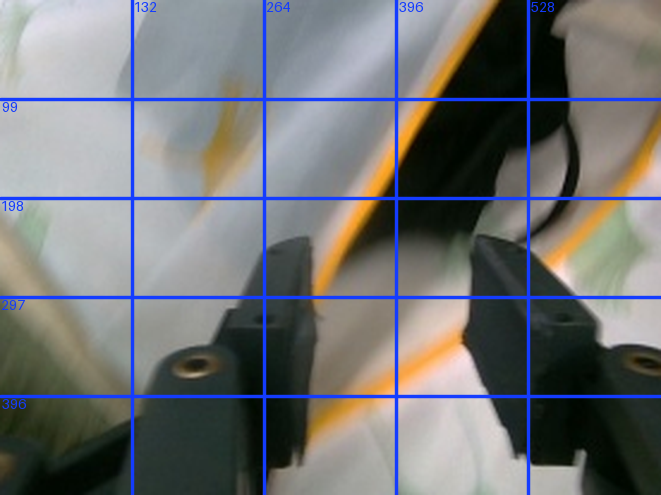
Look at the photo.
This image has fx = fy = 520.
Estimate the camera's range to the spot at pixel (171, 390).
0.062 m
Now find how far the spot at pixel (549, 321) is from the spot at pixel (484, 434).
0.117 m
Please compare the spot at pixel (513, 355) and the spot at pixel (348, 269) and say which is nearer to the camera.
the spot at pixel (513, 355)
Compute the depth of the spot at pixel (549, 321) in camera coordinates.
0.072 m
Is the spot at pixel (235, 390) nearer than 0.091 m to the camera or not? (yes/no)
yes
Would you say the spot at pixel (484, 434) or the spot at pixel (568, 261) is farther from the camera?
the spot at pixel (568, 261)
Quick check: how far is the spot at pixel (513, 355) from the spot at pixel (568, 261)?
0.152 m
